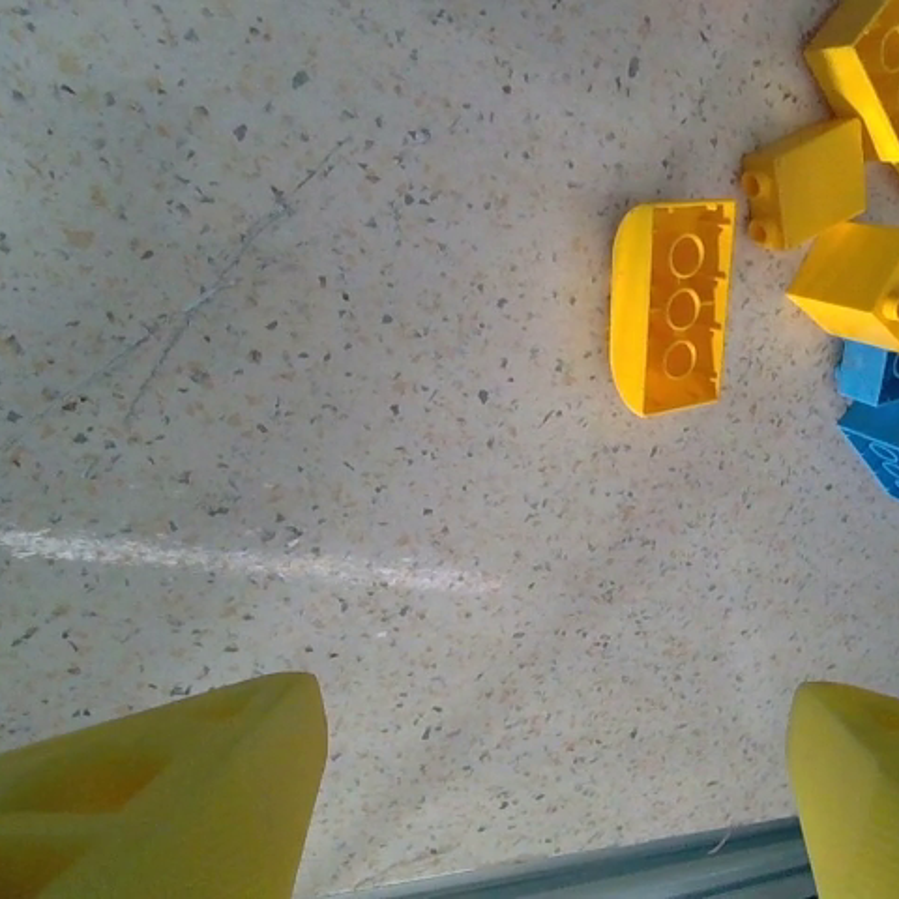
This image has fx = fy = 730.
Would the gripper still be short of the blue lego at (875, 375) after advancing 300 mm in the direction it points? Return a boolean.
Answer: false
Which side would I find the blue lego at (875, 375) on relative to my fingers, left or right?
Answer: The blue lego at (875, 375)? right.
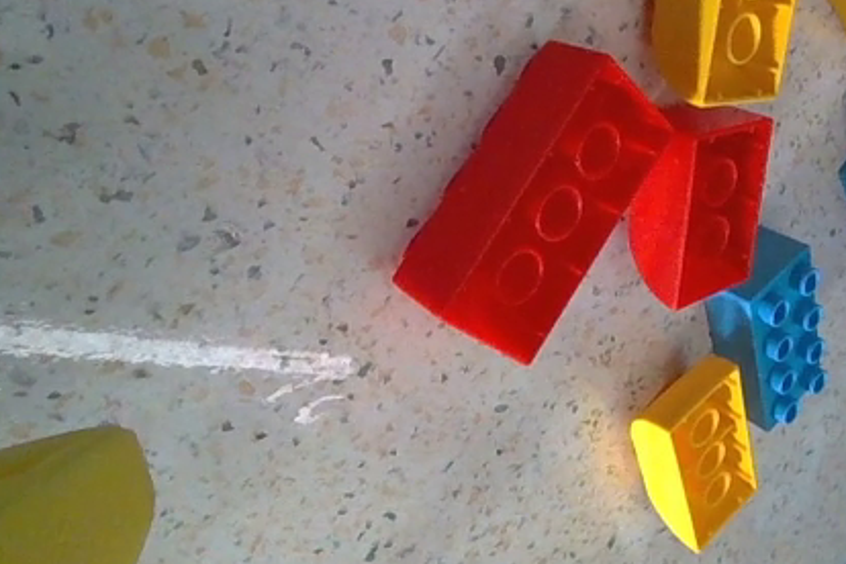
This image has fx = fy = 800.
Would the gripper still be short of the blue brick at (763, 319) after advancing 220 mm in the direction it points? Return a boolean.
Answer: false
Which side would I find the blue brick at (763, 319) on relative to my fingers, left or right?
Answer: The blue brick at (763, 319)? right.
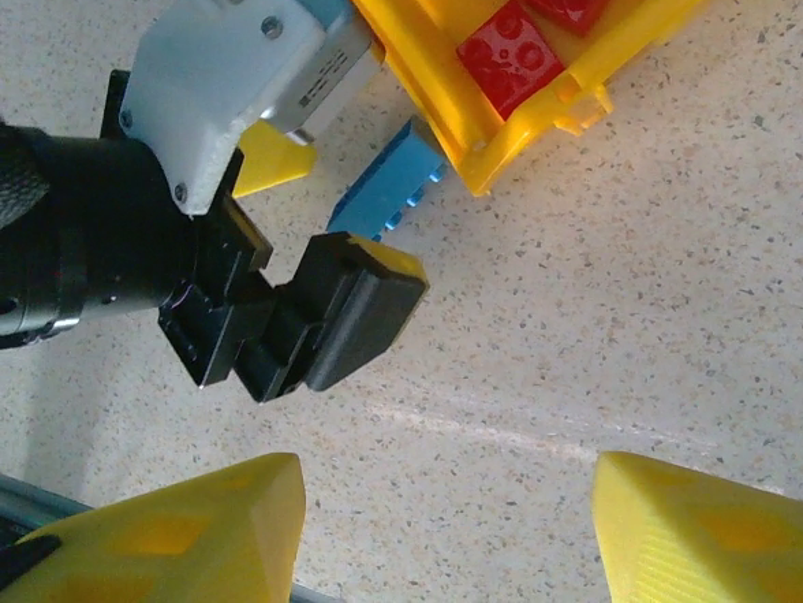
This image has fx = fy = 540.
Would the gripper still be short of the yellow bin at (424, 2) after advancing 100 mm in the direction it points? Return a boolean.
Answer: true
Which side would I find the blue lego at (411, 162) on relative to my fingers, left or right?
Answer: The blue lego at (411, 162)? left.
